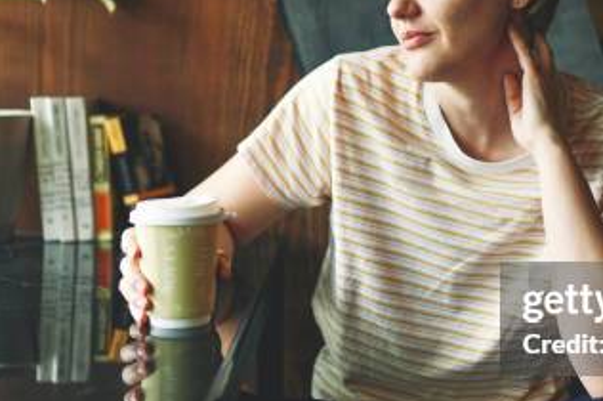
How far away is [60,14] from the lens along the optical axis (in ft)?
6.25

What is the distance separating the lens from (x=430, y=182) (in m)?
1.47

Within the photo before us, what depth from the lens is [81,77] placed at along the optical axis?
6.27 ft

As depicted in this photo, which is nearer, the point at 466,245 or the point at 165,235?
the point at 165,235

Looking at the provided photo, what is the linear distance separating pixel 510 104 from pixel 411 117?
15 centimetres

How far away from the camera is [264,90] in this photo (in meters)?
1.89

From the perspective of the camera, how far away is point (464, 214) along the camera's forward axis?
1.45m

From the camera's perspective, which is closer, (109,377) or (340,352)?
(109,377)

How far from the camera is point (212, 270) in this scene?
1248 mm

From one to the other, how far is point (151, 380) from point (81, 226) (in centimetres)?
83

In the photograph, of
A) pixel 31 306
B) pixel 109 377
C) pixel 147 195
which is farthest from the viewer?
pixel 147 195

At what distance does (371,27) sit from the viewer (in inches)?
72.4

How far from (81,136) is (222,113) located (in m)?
0.28

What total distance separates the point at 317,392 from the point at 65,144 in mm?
627

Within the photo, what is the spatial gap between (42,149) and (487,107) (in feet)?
2.59

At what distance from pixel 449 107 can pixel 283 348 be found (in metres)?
0.68

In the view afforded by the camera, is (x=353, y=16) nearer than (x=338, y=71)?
No

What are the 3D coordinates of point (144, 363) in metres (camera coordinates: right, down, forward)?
(-0.17, 0.17, 1.07)

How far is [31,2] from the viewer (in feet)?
6.28

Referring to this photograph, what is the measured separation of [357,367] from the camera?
59.2 inches

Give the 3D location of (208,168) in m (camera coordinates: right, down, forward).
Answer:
(-0.18, -0.06, 1.92)

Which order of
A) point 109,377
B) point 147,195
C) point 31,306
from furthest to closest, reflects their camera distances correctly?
1. point 147,195
2. point 31,306
3. point 109,377

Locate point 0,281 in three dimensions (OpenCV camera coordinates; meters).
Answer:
(-0.45, 0.12, 1.53)
